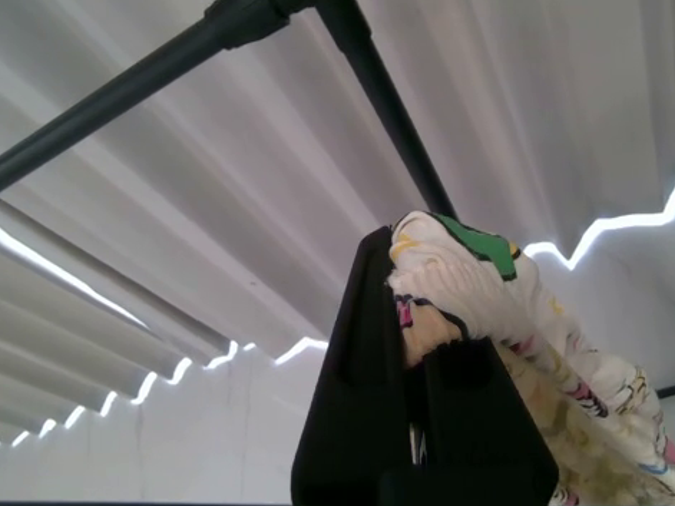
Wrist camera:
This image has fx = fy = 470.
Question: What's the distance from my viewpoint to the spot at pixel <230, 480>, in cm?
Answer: Around 141.0 cm.

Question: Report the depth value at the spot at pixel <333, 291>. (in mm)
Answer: Around 1424 mm.

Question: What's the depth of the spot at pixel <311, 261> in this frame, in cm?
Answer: Around 131.9 cm.

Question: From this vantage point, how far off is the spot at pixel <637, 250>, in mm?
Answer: Around 1211 mm.

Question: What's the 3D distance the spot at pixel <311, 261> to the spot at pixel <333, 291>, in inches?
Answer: Around 6.0 in.

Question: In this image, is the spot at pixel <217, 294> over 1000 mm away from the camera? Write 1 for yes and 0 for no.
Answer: 1

